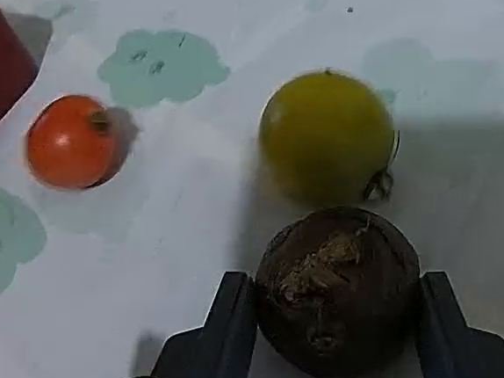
If the aim is to nudge the green fruit located at (x=325, y=130) so it ends up nearer the red fruit located at (x=71, y=142), should the gripper contact the green fruit located at (x=325, y=130) on its left or right side from the camera's perspective?
Answer: Right.
After turning the picture upside down, would the dark brown fruit located at (x=339, y=277) end up nearer the bottom edge than the red fruit located at (x=71, y=142)?
Answer: No.
If this photo were flipped upside down, would the dark brown fruit located at (x=339, y=277) appear above the red fruit located at (x=71, y=142)?
Answer: Yes.
Does the red fruit located at (x=71, y=142) lie within pixel columns 0 to width / 2?
Answer: Yes.
To centre the dark brown fruit located at (x=339, y=277) in a zoomed-in view, which direction should the view window pan, left or right?
Answer: Right.
